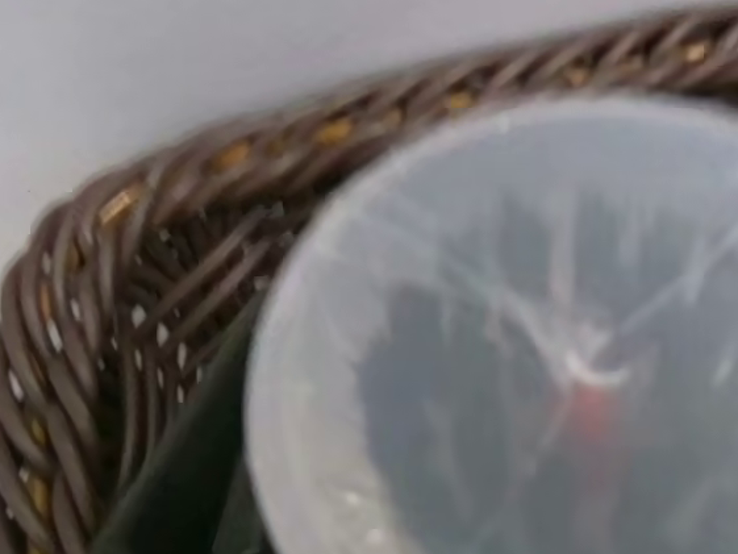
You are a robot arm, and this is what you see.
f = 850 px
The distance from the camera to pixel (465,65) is 14.5 cm.
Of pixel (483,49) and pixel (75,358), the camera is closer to pixel (75,358).
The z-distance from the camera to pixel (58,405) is 12.2 cm.
